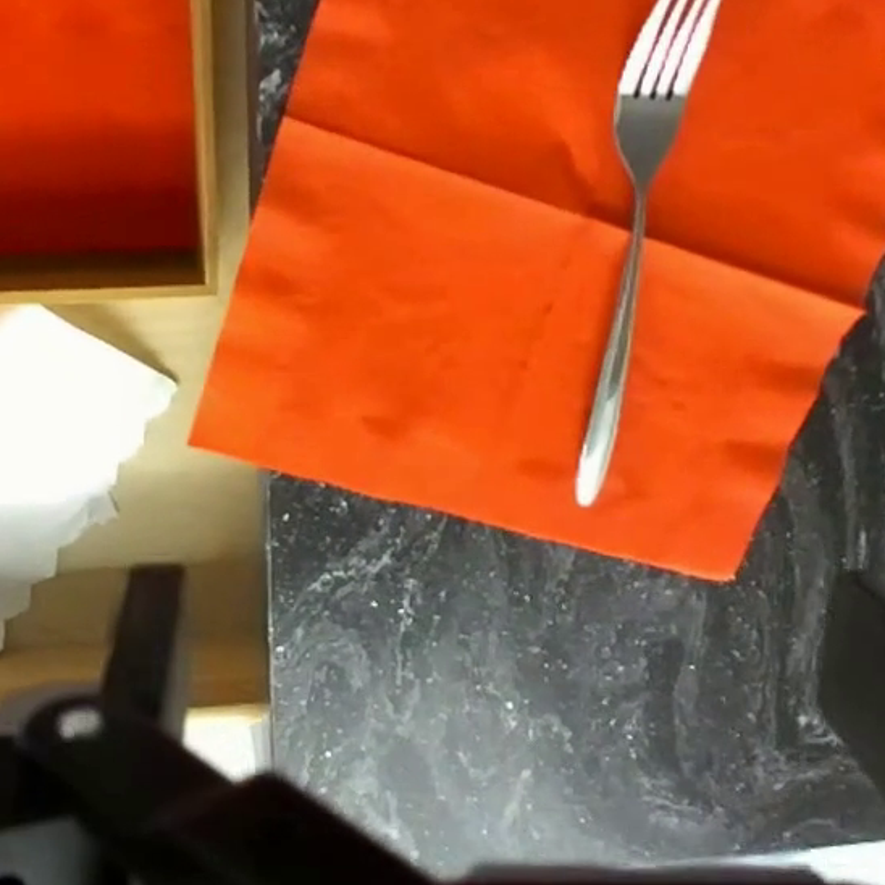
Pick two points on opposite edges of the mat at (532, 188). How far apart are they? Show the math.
True size ≈ 24.0 cm
Opposite edges: (284, 117), (869, 284)
Apparent size = √((869 − 284)² + (284 − 117)²) = 608 px
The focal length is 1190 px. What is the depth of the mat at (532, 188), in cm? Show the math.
Distance from the camera = focal length × true size ÷ apparent size = 1190 × 24.0 ÷ 608 = 47.0 cm
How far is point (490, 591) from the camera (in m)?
0.50
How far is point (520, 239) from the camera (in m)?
0.44
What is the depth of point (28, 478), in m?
0.60
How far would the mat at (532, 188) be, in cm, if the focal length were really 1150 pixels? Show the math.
Distance from the camera = focal length × true size ÷ apparent size = 1150 × 24.0 ÷ 608 = 45.4 cm
